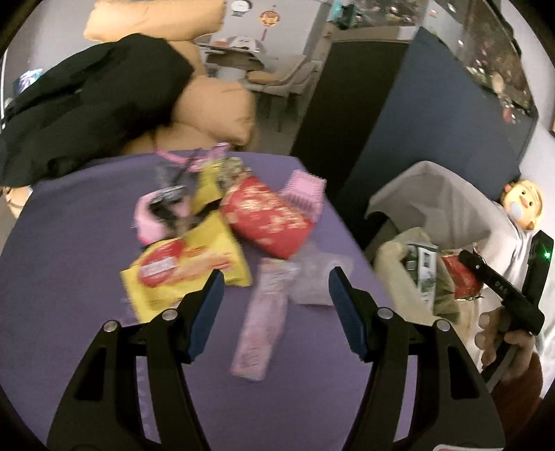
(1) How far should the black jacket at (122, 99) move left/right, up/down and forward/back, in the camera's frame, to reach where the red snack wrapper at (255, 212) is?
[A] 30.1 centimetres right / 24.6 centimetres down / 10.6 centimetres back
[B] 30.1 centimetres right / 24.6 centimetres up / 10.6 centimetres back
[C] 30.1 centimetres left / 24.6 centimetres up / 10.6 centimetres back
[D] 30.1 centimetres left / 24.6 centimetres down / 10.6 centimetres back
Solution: A
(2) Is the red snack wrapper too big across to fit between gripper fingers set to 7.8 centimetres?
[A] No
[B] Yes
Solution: A
